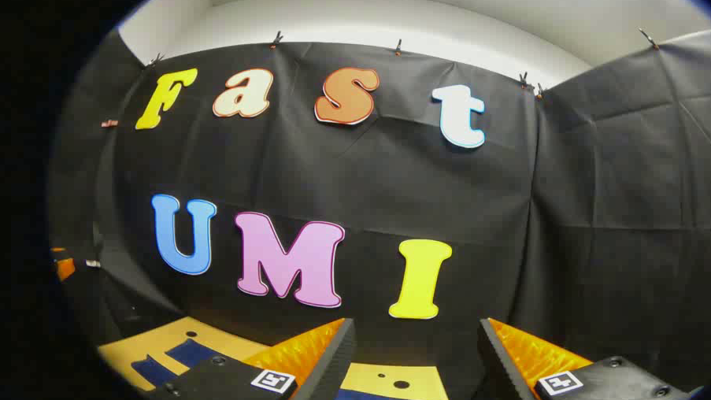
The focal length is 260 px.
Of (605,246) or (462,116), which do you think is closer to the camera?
(605,246)

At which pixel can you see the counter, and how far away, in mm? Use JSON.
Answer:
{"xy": [383, 374], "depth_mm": 699}

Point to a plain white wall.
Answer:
(383,13)

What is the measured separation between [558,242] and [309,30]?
1.606 m

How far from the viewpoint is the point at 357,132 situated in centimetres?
91.3

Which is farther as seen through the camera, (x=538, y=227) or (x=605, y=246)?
(x=538, y=227)

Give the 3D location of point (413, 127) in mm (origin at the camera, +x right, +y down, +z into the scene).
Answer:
(203, -302, 872)

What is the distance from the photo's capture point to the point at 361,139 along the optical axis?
2.997 ft

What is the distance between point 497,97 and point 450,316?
106.0 centimetres

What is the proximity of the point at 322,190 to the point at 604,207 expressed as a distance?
37.00 inches

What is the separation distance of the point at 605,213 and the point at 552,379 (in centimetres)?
81.1

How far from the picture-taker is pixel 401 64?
96.6cm

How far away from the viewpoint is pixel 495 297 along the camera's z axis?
0.753 metres

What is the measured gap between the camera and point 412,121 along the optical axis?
2.878ft

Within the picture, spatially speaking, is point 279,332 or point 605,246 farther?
point 279,332

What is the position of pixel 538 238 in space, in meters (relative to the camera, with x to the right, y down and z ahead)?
(0.662, 0.159, 0.733)

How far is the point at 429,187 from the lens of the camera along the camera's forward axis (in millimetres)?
838

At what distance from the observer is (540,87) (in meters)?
0.920

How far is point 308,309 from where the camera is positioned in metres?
0.842
